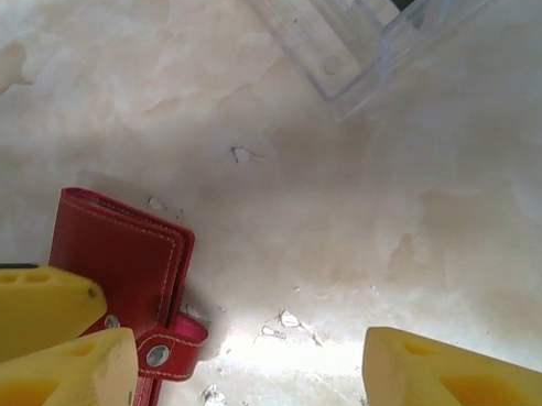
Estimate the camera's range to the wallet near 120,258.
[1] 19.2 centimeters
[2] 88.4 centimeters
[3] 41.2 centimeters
[1] 19.2 centimeters
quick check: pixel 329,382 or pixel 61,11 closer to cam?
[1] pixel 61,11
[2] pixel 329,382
[2] pixel 329,382
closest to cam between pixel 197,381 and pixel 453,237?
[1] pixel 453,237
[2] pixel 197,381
[1] pixel 453,237
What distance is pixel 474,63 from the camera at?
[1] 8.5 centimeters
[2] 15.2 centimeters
[2] 15.2 centimeters
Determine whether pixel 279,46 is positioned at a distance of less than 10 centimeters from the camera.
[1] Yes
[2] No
[2] No
